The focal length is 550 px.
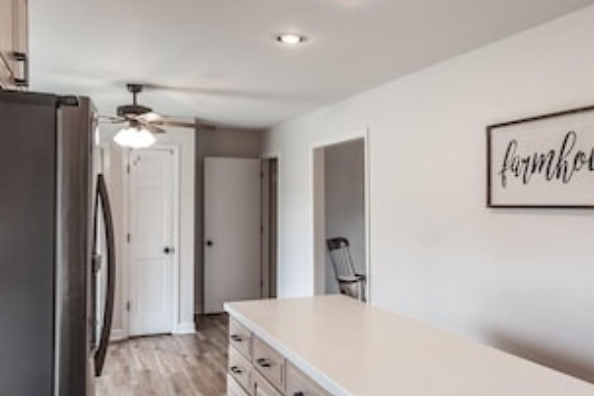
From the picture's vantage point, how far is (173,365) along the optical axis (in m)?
4.77

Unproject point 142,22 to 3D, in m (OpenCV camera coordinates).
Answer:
(-0.73, -0.84, 2.75)

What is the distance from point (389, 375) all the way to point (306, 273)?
3920 mm

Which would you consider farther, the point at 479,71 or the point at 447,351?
the point at 479,71

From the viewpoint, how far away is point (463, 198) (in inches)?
122

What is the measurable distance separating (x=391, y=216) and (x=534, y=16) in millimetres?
1792

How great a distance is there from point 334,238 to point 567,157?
4149 mm

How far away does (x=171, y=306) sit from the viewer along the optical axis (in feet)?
19.3

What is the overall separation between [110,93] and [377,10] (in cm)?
272

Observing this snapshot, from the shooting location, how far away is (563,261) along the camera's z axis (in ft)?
7.90

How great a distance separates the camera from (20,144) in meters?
1.40

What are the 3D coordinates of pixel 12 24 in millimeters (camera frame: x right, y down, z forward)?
(-845, -521, 1758)

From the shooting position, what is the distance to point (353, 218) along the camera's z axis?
6.82m

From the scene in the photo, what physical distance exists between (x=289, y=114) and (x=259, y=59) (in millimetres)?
2177

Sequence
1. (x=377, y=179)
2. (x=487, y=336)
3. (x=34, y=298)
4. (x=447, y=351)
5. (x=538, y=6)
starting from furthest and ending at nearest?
(x=377, y=179) → (x=487, y=336) → (x=538, y=6) → (x=447, y=351) → (x=34, y=298)

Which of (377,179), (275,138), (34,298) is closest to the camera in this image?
(34,298)

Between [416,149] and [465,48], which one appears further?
[416,149]

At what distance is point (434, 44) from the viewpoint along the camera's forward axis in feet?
9.75

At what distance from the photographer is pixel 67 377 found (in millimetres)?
1400

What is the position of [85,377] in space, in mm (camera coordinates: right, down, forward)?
(-527, 455, 1433)

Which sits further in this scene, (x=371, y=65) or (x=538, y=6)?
(x=371, y=65)

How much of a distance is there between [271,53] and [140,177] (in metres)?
2.96

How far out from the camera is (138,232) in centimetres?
575
